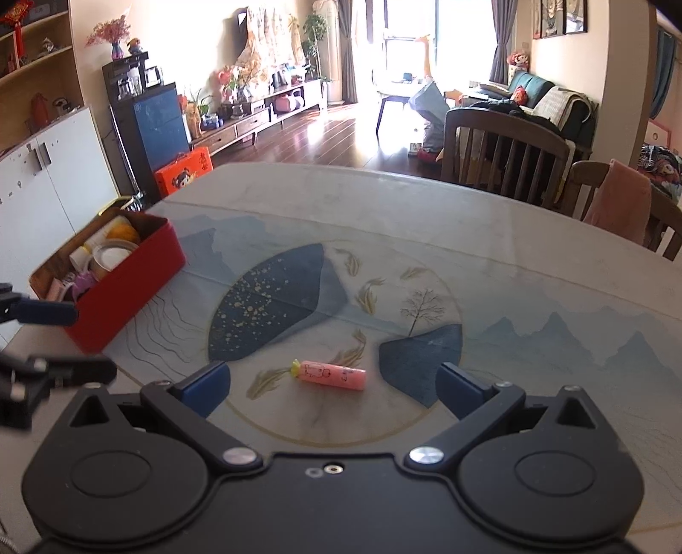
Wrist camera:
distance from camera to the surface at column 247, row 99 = 107.8 in.
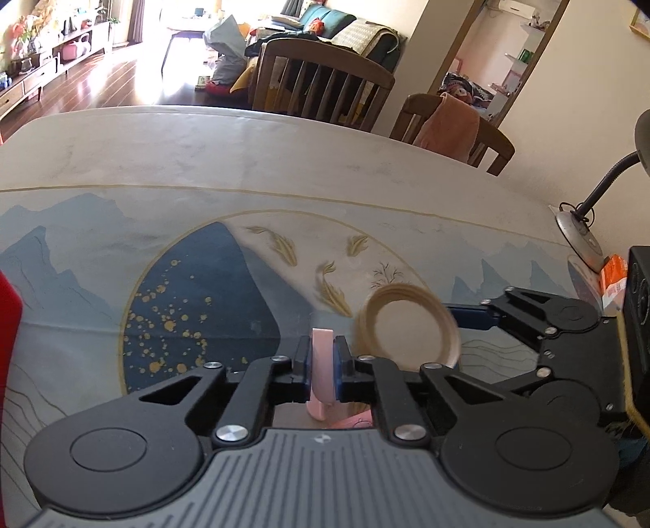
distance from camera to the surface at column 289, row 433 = 2.3 in.
